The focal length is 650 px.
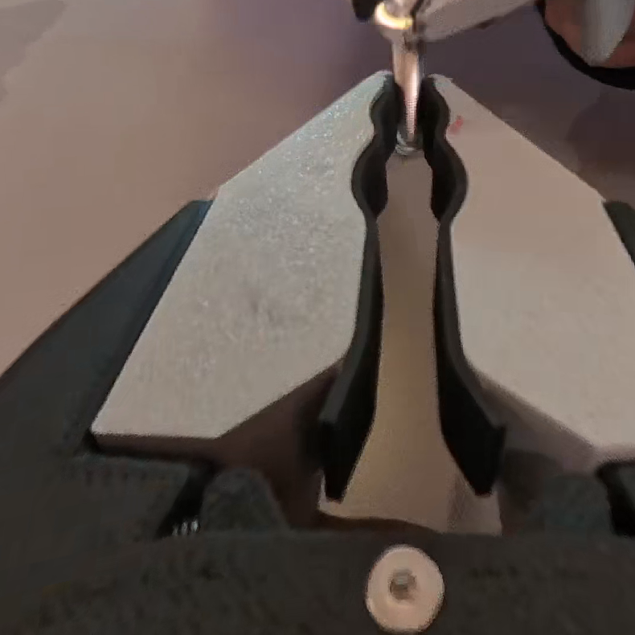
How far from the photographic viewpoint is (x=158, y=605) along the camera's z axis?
5.9 centimetres

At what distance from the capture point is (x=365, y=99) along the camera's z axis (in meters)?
0.11

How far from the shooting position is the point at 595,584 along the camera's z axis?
0.06 meters

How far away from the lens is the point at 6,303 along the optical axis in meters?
0.25

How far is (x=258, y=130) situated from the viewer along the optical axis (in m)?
0.27

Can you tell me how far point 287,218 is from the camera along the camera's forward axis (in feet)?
0.30

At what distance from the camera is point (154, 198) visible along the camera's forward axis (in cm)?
26.2
